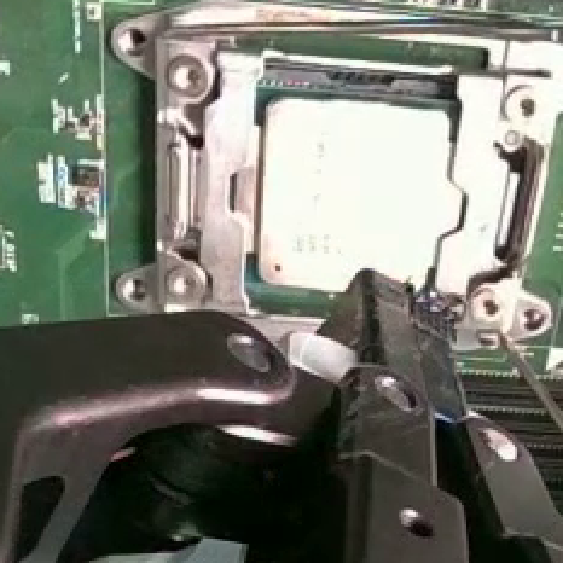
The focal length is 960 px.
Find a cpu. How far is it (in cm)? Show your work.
Position in the image: (356, 192)
Endpoints: (260, 192), (458, 202)
Apparent span = √((458 - 260)² + (202 - 192)²) = 198 px
Physical span ≈ 4.3 cm
Depth = focal length · physical span / apparent span = 960 · 4.3 / 198 = 20.8 cm
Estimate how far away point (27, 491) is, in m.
0.09
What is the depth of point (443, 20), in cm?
19.4
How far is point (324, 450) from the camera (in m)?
0.11
